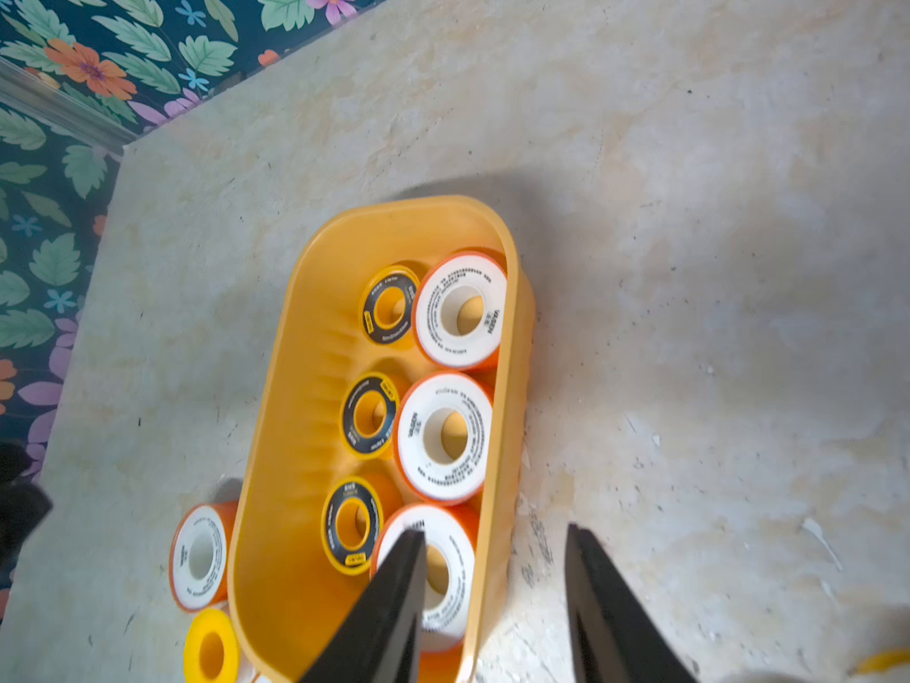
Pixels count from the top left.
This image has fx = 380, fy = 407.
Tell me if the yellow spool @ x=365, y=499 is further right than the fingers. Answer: no
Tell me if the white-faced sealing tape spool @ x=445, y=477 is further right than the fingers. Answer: no
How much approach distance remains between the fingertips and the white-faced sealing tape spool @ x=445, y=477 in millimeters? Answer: 96 mm
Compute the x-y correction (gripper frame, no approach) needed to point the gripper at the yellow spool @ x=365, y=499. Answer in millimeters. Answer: left: 73 mm, down: 107 mm
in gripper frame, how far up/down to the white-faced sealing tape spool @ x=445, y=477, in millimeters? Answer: down: 76 mm
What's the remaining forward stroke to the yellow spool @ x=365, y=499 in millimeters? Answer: 109 mm
